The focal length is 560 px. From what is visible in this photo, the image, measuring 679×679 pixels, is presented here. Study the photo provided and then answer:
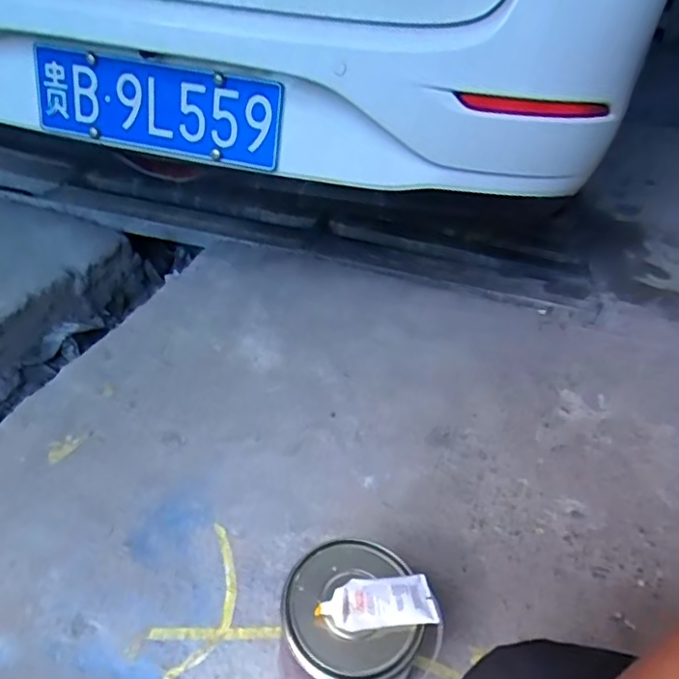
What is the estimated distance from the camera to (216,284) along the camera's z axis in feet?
4.50

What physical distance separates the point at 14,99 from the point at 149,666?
3.167ft

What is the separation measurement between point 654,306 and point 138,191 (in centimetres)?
154.6

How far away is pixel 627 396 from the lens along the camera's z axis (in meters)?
1.20

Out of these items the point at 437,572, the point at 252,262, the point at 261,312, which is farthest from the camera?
the point at 252,262

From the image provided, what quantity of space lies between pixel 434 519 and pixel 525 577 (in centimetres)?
15.4

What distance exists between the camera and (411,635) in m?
0.60

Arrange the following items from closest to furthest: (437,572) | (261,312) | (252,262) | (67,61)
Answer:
(437,572) < (67,61) < (261,312) < (252,262)

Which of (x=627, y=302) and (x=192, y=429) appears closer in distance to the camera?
(x=192, y=429)

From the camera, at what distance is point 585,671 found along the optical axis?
0.44 metres

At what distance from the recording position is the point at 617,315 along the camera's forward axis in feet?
4.85

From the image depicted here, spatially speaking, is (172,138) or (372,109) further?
(172,138)

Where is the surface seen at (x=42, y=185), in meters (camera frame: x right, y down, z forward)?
(-0.928, -0.481, 1.730)

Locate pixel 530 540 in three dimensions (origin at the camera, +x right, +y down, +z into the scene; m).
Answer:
(0.301, 0.316, 0.894)

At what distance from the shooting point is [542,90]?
48.34 inches

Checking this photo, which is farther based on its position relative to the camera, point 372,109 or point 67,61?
point 67,61

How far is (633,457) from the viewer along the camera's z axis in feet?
3.47

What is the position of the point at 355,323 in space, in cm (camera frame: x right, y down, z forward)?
(3.9, -3.9, 133.0)

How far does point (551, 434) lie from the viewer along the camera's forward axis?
3.554 ft

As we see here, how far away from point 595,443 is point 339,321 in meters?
0.60

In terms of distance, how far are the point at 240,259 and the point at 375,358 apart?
20.19 inches

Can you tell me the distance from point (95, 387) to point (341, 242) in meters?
0.83

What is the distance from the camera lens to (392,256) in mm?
1608
